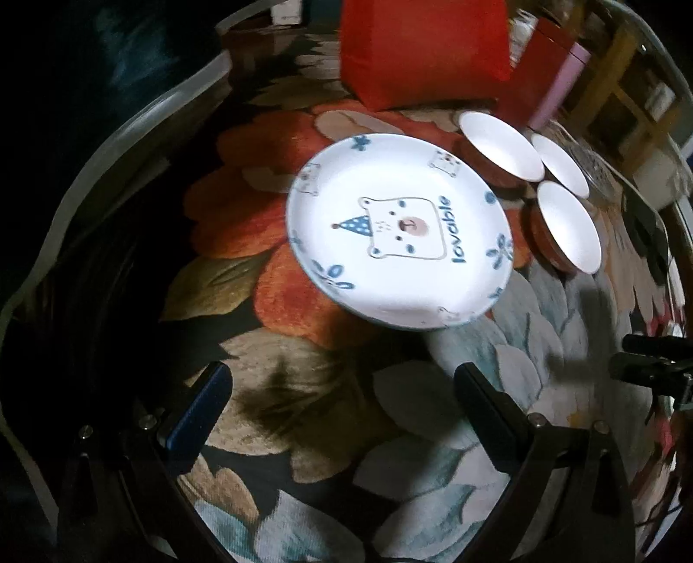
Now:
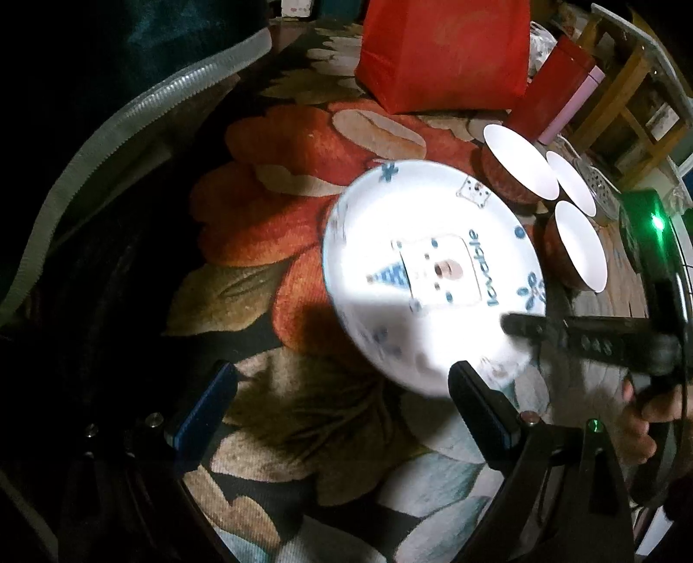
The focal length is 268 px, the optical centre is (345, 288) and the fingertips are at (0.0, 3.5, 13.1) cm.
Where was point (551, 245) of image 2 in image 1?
[536, 225]
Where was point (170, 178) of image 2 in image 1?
[168, 185]
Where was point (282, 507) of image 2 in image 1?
[260, 481]
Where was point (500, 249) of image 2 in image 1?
[471, 214]
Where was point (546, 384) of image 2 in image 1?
[536, 369]
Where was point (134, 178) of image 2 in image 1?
[137, 186]
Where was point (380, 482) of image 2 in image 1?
[354, 461]
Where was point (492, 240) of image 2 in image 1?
[464, 206]
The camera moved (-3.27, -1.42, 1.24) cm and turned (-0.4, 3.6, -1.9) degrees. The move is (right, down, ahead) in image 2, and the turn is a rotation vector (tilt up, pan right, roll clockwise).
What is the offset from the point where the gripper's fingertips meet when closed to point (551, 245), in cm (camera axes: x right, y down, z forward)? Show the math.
Match in image 1: (536, 225)
Lens distortion: too large to triangulate
Estimated depth ~ 21.9 cm
Right of the camera ~ 21.7 cm
Down from the camera ~ -4.6 cm
Offset = (right, down, depth) - fingertips = (21.7, -4.6, 21.9) - (0.0, 3.5, 13.1) = (21.7, -8.1, 8.8) cm
Between the fingers? no
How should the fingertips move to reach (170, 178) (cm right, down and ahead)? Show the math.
Match in image 1: (168, 185)
Lens distortion: too large to triangulate
Estimated depth ~ 19.9 cm
Right of the camera ~ -16.8 cm
Down from the camera ~ -10.5 cm
Offset = (right, down, depth) - fingertips = (-16.8, -10.5, 19.9) - (0.0, 3.5, 13.1) = (-16.8, -14.0, 6.8) cm
Between the fingers? no
